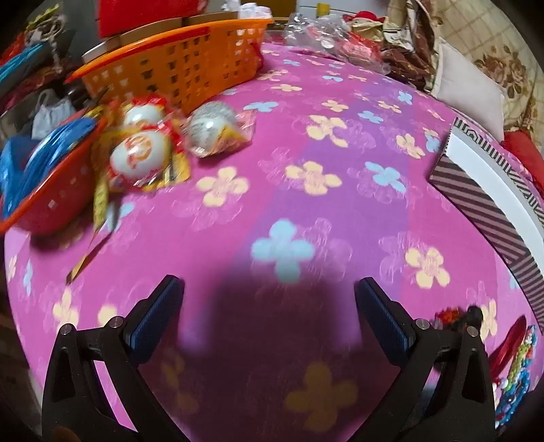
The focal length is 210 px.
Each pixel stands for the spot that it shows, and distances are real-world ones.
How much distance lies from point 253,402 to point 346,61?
23.99 inches

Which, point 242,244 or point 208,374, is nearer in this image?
point 208,374

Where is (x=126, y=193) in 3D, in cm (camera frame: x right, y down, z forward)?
(-12.6, -2.5, 15.4)

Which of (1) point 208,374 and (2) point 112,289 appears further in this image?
(2) point 112,289

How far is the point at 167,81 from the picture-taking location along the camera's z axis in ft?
0.55

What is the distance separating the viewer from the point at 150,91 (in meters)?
0.16

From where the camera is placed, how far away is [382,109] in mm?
222

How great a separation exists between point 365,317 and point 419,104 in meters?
0.37

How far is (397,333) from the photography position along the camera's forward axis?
0.06 meters

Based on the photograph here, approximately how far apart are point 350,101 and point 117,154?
27.1cm

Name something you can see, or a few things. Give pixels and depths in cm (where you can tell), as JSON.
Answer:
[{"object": "red bangle", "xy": [506, 343]}, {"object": "orange basket", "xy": [177, 65], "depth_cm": 16.6}, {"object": "red bowl-shaped basket", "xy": [51, 194]}]

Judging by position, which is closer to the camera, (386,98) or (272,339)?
(272,339)

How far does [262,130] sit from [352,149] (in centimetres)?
8.5

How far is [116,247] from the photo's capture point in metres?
0.13

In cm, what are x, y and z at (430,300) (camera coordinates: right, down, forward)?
(10.6, 5.1, 9.9)

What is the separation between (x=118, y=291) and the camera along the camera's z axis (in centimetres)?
11.0

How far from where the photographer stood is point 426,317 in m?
0.09

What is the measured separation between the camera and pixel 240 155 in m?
0.17
